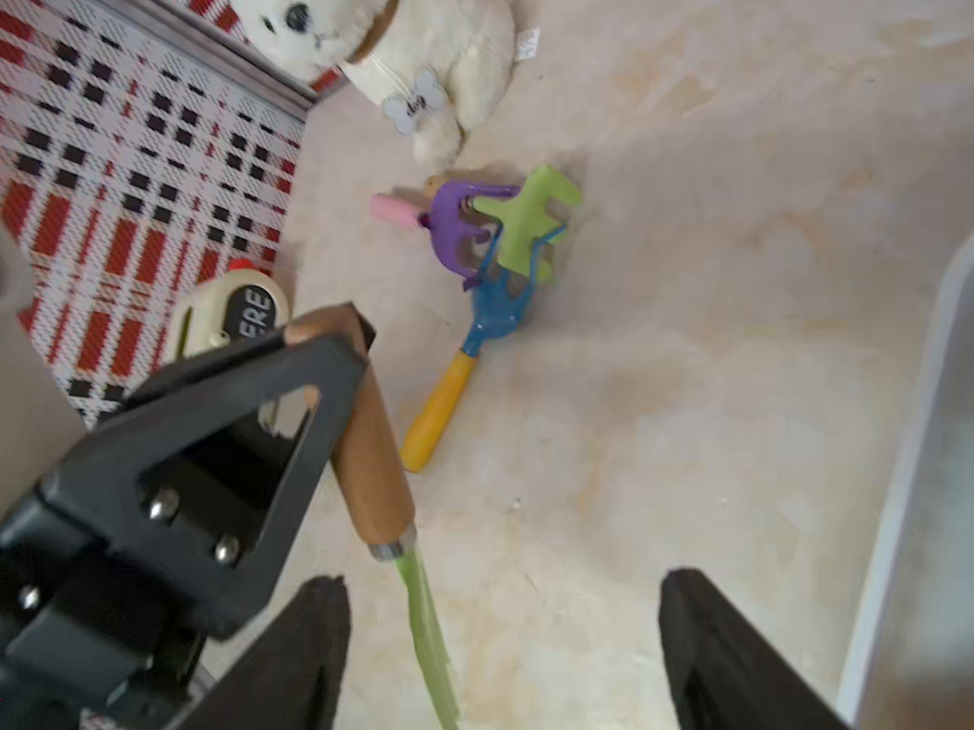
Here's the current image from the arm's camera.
Query: Moving forward 10 cm along where it's aimed, does the hand stay short of the wooden handle seen at 368,468?
Result: no
Query: Is the plain white plastic storage box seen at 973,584 located on the left relative to the gripper in this image?
Result: no
Query: if the hand moves 14 cm straight ahead, does it still fall short of the plain white plastic storage box
Result: no
Query: Sighting down the gripper, is the wooden handle seen at 368,468 within 2.4 cm of that line?
Result: no
